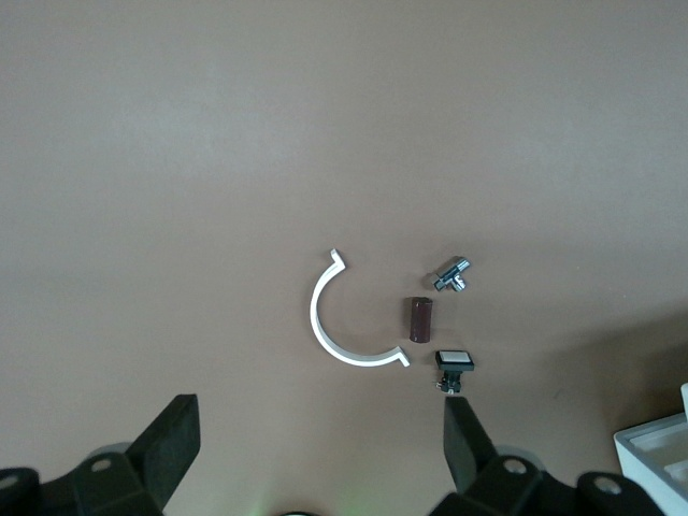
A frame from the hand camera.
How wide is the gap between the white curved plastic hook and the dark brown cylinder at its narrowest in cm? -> 2
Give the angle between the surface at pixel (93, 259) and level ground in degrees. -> 0
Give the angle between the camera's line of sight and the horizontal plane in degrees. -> 79
